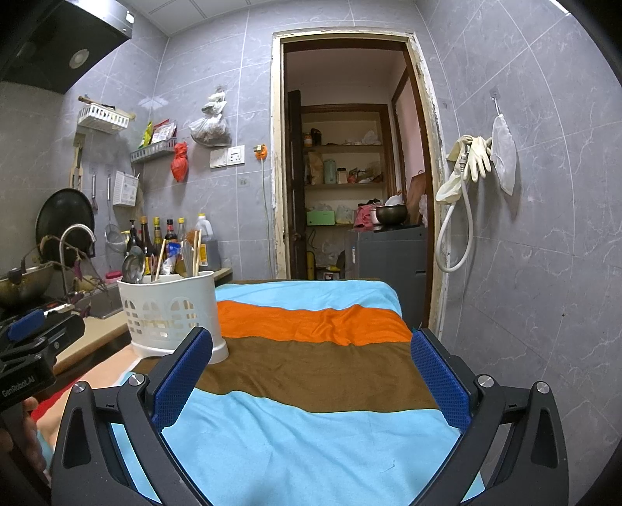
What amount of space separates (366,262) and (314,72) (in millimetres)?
1854

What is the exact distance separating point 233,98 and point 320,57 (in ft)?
4.051

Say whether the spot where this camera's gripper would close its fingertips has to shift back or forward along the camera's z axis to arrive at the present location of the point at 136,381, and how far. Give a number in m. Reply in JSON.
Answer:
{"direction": "back", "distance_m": 0.069}

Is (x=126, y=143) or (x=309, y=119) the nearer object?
(x=126, y=143)

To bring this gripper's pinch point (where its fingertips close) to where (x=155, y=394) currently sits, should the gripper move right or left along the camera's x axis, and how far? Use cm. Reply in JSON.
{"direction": "left", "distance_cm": 5.2}

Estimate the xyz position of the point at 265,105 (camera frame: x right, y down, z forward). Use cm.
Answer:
(-19.5, -70.1, 91.1)

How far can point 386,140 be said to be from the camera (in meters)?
1.997

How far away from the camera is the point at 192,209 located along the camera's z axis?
1014 millimetres

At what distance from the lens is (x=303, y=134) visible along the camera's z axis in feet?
7.002

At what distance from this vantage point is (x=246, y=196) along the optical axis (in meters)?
0.986

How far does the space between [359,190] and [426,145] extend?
1.284 meters

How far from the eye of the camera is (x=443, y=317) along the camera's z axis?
975 mm

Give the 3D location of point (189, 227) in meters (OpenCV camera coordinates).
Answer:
(-0.563, -0.151, 1.029)

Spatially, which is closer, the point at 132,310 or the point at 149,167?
the point at 132,310

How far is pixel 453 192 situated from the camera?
774 mm

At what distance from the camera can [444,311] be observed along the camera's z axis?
96.8 centimetres

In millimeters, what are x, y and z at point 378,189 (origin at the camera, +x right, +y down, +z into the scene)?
(676, -685, 2194)

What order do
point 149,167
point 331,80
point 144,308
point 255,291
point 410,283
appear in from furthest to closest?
point 331,80
point 410,283
point 149,167
point 255,291
point 144,308

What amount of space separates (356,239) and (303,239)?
0.599 meters

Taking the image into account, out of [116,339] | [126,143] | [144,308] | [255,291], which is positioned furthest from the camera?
[126,143]

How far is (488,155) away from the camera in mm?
597

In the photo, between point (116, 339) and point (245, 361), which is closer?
point (245, 361)

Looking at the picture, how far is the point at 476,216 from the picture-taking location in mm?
797

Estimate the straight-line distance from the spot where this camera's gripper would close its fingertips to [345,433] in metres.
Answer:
0.137

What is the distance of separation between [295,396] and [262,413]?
0.047 metres

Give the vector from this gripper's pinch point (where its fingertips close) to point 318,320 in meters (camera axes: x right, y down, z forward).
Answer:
(0.019, 0.084, 0.336)

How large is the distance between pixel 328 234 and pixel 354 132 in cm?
107.8
